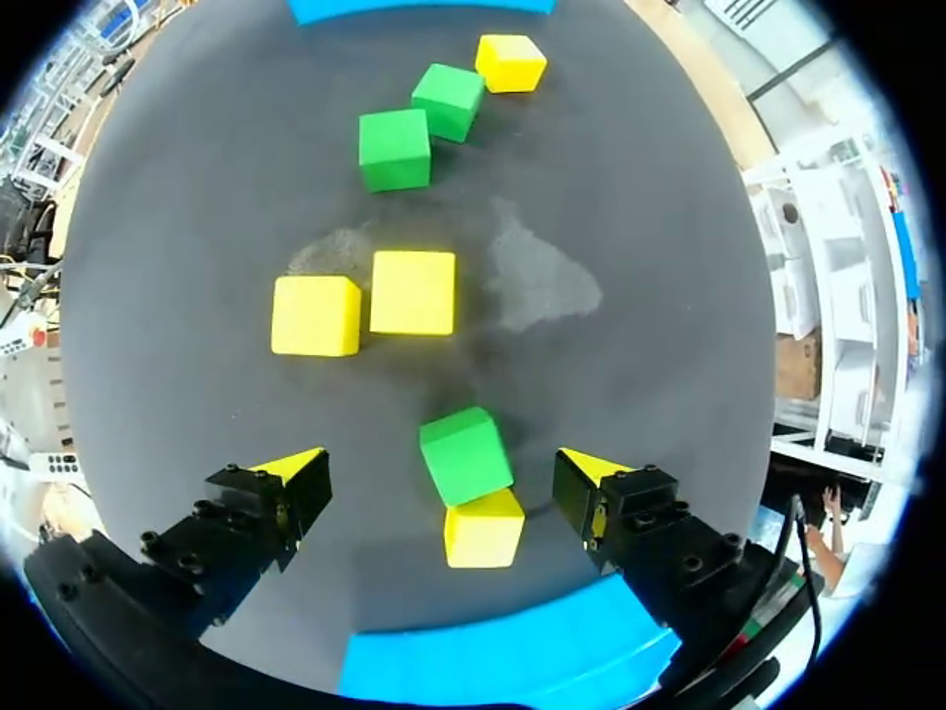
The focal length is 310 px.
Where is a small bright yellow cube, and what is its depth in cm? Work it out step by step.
Location: (411, 281)
Endpoints: (372, 291), (453, 294)
Span in the image = sqrt((453 - 372)^2 + (294 - 291)^2) = 81 px
True span: about 2.9 cm
Depth = focal length * true span / span in the image = 310 * 2.9 / 81 = 11.1 cm
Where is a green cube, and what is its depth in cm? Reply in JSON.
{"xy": [448, 92], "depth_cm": 11.0}
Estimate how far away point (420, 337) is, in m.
0.137
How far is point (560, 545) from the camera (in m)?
0.143
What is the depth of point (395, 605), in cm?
13.8
